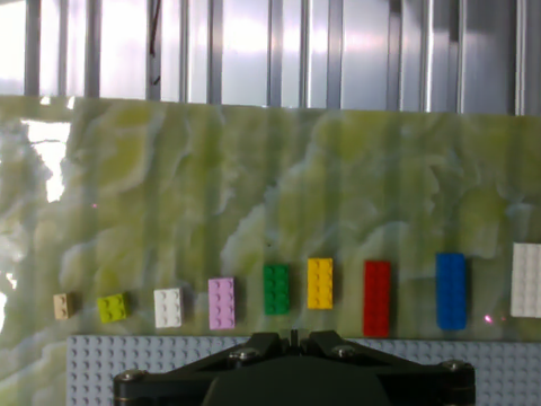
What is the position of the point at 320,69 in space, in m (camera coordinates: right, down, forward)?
(0.033, -0.089, 0.337)

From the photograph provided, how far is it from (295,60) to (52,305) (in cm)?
22.7

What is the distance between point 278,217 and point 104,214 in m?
0.12

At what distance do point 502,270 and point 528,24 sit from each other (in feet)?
0.54

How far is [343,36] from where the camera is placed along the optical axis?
1.101 feet

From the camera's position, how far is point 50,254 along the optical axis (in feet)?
1.14

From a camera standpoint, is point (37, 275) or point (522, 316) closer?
point (522, 316)

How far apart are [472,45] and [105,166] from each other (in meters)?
0.26

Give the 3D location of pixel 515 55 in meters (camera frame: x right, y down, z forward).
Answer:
(0.163, -0.098, 0.329)

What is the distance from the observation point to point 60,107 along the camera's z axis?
0.34 metres

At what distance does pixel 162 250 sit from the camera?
34.2 cm

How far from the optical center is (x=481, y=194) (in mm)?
329

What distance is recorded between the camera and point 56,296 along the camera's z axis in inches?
13.32

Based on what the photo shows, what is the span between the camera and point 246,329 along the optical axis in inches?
13.37

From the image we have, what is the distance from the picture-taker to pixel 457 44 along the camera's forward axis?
1.086ft

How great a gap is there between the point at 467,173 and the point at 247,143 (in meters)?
0.15

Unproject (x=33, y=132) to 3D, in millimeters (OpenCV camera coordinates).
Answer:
(-155, -46, 345)

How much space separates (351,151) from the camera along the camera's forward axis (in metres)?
0.33

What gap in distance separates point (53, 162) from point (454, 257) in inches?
10.57
